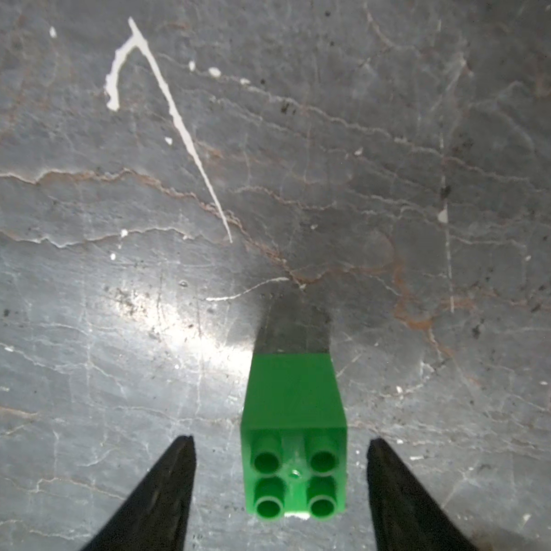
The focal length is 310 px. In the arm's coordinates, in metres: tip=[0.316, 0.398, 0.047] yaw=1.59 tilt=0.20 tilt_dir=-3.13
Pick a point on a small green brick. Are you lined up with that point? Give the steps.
Small green brick: at (293, 425)
Where the gripper would land: (287, 452)
Offset right in the picture ~ 0.002 m
Offset up in the picture ~ 0.012 m
Picture right, in the arm's axes = (cos(yaw), sin(yaw)) = (cos(1.59), sin(1.59)) = (-0.019, 1.000)
Picture up, in the arm's axes = (-sin(yaw), cos(yaw)) = (-1.000, -0.019)
Move = offset right * picture right + offset up * picture up = 0.002 * (-0.019, 1.000) + 0.012 * (-1.000, -0.019) = (-0.012, 0.002) m
New position = tip + move = (0.316, 0.398) + (-0.012, 0.002) = (0.304, 0.400) m
Length of the move = sqrt((-0.012)**2 + 0.002**2) = 0.012 m
Lined up (within 0.02 m)? 0.012 < 0.02, so yes
